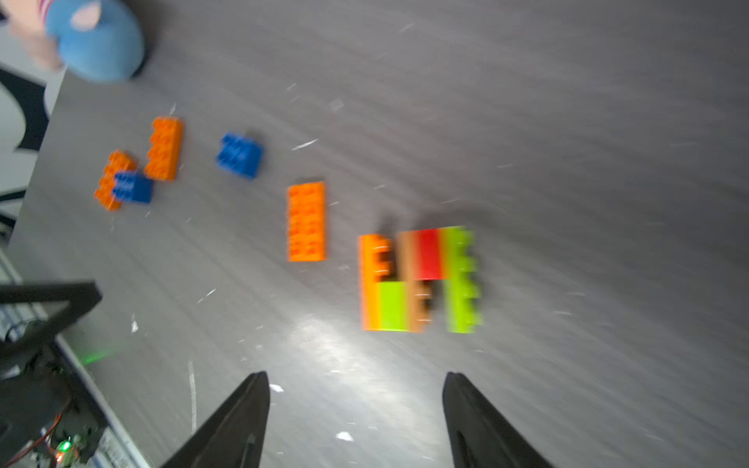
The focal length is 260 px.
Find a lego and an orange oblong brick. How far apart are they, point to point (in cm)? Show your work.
Lego: pixel (240, 156), depth ≈ 24.7 cm
Orange oblong brick: pixel (160, 169), depth ≈ 29.4 cm
Difference in the image plane ≈ 11.2 cm
Depth difference = 29.4 − 24.7 = 4.7 cm
Total distance = √(difference in the image plane² + depth difference²) = √(11.2² + 4.7²) = 12.1 cm
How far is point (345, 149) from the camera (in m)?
0.232
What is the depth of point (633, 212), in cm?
16.2
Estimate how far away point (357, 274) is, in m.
0.223
